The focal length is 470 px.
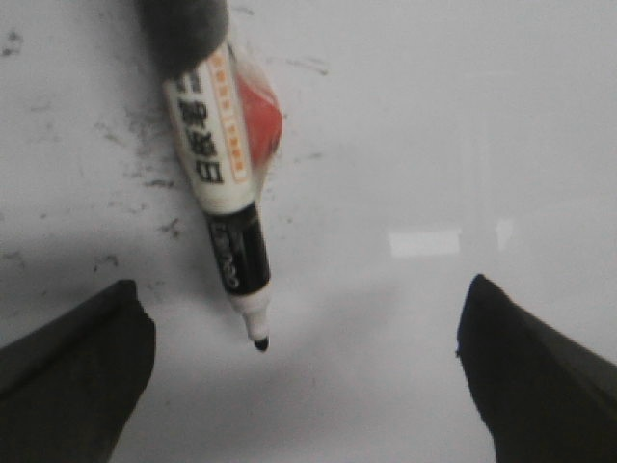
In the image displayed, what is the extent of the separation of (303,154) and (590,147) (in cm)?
9.4

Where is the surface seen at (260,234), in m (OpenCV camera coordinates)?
(-0.013, 0.007, 0.131)

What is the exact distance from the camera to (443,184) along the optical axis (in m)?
0.156

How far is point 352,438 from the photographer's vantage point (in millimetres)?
229

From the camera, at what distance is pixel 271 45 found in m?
0.128

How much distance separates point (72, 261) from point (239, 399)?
9.4 centimetres

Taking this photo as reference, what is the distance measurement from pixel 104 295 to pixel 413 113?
0.097 metres

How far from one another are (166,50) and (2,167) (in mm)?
72

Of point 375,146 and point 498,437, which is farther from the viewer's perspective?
point 375,146

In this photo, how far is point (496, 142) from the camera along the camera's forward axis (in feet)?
0.493

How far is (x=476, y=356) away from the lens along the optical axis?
103mm

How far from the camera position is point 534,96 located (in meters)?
0.144

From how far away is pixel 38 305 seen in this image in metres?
0.164

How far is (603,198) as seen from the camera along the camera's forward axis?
0.166 m

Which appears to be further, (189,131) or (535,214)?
(535,214)

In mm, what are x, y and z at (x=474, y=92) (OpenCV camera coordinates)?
(49, -35, 141)

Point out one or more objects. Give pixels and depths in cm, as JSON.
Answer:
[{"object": "marker", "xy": [224, 182], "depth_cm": 11.6}]

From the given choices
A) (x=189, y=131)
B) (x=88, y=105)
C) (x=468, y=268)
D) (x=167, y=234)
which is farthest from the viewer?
(x=468, y=268)
